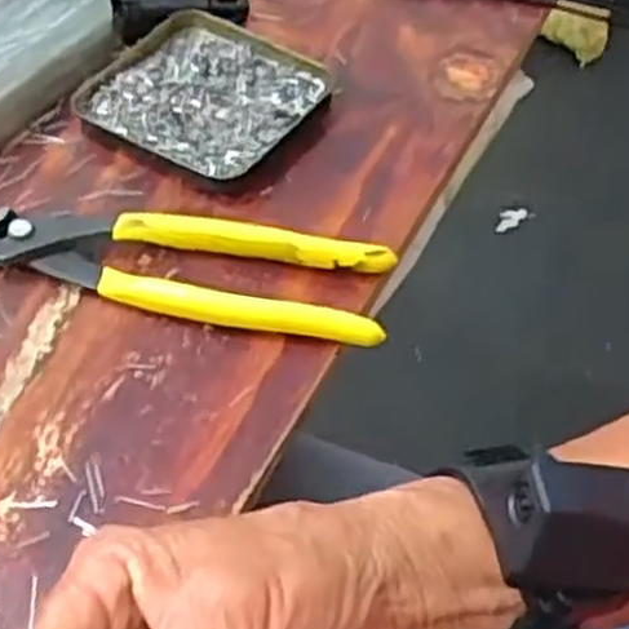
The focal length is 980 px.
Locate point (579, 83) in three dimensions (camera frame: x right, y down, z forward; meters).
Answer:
(0.366, -0.318, 1.385)

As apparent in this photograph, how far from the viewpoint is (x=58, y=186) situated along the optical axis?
0.450 meters

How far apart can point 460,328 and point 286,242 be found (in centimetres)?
110.2

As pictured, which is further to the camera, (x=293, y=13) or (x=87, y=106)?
(x=293, y=13)

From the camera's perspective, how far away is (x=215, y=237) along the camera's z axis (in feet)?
1.374

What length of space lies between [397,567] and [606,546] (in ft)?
0.200

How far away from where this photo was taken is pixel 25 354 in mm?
387

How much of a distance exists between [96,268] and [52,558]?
0.132 m

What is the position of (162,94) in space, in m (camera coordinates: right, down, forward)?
(-0.073, -0.104, 0.477)

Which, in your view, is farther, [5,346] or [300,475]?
[300,475]

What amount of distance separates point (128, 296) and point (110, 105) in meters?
0.115

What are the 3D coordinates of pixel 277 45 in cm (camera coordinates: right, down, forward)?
(-1.9, -13.4, 50.2)

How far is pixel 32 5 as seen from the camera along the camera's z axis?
490 mm

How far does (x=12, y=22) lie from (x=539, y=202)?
1.071 meters

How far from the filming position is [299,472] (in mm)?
537

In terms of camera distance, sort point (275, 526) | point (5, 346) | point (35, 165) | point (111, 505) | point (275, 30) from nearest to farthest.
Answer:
point (275, 526) → point (111, 505) → point (5, 346) → point (35, 165) → point (275, 30)

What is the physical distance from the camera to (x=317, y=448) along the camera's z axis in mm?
542

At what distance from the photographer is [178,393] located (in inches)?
14.99

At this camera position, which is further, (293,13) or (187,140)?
(293,13)

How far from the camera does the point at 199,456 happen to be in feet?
1.189

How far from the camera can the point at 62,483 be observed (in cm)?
35.2

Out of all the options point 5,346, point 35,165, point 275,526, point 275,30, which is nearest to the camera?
point 275,526

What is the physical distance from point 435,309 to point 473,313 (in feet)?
0.199
